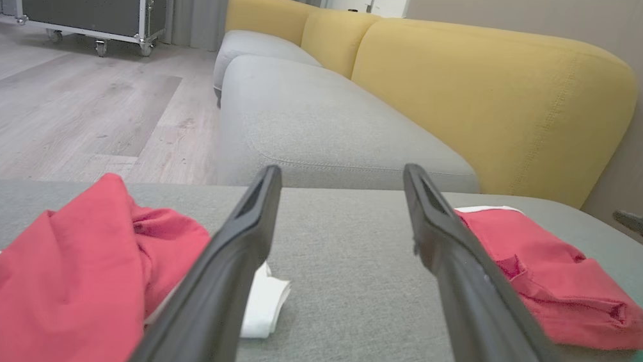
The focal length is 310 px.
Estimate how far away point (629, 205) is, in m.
0.747
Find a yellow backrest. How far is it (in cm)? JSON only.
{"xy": [523, 96], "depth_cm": 70.7}
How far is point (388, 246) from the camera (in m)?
0.301
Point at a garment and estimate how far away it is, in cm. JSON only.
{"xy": [588, 316], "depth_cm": 21.7}
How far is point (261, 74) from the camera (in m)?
1.021
